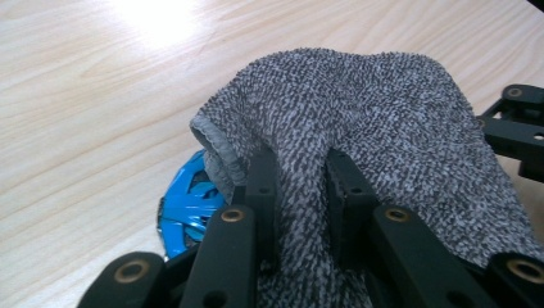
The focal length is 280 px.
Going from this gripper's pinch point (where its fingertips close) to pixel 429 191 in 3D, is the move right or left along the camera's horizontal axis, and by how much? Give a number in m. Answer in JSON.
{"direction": "right", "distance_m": 0.041}

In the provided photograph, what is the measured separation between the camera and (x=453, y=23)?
24.7 cm

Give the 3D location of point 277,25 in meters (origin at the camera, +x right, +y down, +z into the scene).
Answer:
(0.004, -0.099, 0.212)

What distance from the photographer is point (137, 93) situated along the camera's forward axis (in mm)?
169

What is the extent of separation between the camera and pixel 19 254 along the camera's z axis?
12.6 cm

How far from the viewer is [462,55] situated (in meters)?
0.230

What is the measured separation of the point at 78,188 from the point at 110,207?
0.79 inches

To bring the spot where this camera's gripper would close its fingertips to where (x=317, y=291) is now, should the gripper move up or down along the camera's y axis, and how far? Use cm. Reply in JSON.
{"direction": "down", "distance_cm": 2.8}

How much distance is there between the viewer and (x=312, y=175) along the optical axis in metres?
0.082

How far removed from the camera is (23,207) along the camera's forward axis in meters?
0.134

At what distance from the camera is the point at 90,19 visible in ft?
0.615

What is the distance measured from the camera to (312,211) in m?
0.078

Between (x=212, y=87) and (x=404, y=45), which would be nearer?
(x=212, y=87)

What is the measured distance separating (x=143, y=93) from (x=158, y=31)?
5.3 cm

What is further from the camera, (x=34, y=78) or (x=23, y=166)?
(x=34, y=78)

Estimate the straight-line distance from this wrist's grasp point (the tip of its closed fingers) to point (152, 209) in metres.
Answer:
0.080

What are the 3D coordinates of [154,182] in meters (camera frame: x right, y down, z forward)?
(-0.063, 0.015, 0.148)

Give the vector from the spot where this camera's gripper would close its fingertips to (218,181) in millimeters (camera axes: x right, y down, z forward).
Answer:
(-32, 4, 2)

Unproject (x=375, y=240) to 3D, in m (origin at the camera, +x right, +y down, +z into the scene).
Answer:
(0.024, 0.020, 0.065)

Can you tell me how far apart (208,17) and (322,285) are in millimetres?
199

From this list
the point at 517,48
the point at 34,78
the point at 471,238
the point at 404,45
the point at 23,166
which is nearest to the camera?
the point at 471,238

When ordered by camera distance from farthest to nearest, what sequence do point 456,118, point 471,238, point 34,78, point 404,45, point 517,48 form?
1. point 517,48
2. point 404,45
3. point 34,78
4. point 456,118
5. point 471,238

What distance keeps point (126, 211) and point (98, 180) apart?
0.023 m

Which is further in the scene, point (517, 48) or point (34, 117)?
point (517, 48)

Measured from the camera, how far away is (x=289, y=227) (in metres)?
0.077

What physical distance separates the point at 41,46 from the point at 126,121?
0.256ft
